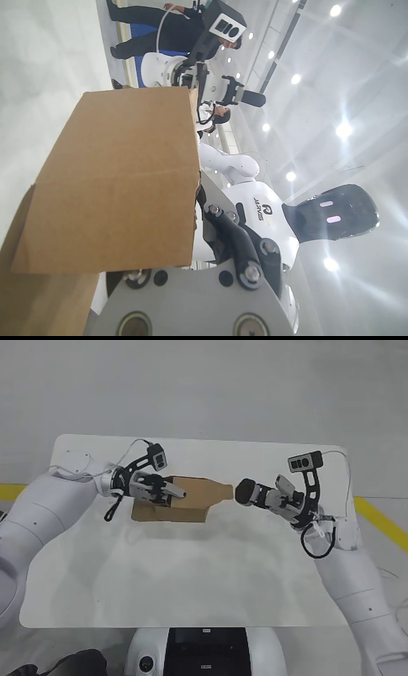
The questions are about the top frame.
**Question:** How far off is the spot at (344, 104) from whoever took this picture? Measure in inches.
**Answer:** 122.7 inches.

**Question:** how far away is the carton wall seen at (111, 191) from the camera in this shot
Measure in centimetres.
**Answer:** 6.1 centimetres.

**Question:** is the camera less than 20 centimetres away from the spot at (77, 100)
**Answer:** No.

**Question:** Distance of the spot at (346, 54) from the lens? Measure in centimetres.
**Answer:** 282.4 centimetres.

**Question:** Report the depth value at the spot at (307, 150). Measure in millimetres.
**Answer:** 4110 millimetres.

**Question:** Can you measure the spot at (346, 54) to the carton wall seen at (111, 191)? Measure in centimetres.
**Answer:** 489.0 centimetres.

